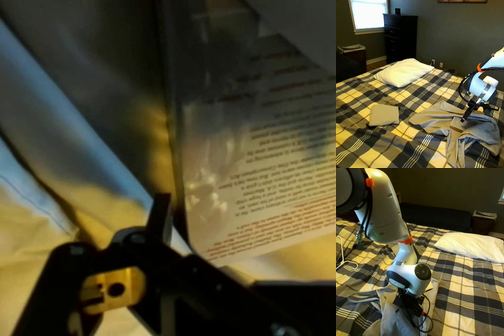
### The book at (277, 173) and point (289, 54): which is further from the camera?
book at (277, 173)

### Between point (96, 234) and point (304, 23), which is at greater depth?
point (96, 234)

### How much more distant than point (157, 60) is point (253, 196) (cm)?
4.2

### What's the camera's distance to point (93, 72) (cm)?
13.3

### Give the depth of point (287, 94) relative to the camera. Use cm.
15.0

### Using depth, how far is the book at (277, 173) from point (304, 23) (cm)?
7.7

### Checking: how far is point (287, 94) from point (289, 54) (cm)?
1.8

